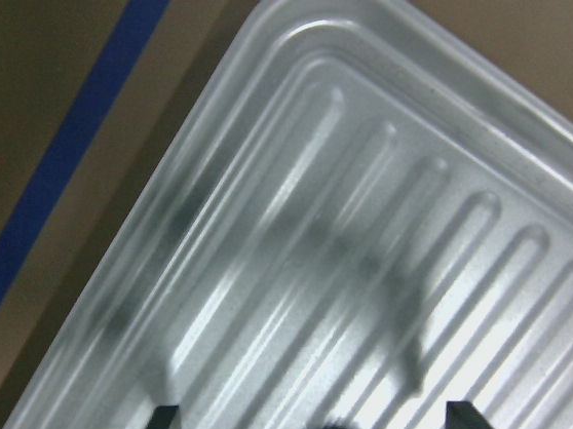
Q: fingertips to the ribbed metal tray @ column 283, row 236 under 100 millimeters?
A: Yes
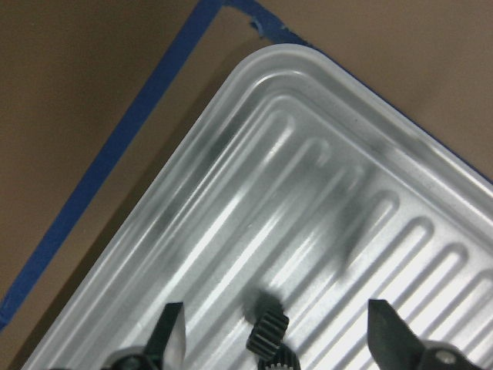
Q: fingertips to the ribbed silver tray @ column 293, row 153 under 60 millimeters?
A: No
